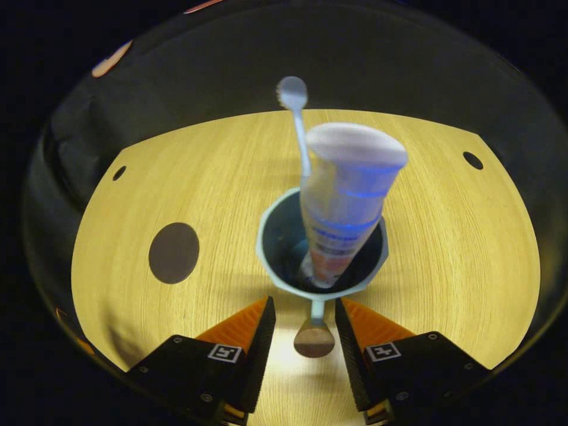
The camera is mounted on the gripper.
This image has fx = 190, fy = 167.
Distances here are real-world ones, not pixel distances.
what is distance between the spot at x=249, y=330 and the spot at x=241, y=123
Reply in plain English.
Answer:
About 36.2cm, straight-line.
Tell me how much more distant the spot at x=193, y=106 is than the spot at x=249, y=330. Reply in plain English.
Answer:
by 22.4cm
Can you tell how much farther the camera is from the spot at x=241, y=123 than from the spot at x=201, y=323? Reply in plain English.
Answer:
My estimate is 16.6cm.
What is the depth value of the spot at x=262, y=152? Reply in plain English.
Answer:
The spot at x=262, y=152 sits about 26.5cm away.
